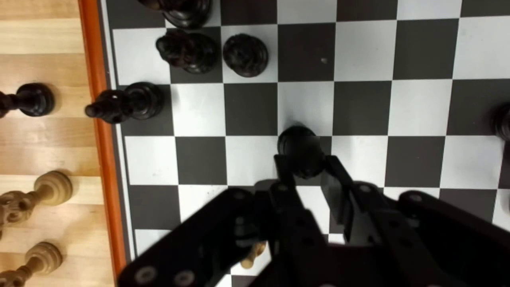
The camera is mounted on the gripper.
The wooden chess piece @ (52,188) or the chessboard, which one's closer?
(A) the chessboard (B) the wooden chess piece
A
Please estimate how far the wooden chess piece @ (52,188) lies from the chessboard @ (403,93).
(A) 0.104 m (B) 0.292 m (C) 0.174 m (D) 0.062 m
B
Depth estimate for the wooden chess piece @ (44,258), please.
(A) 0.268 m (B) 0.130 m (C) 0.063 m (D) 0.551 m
A
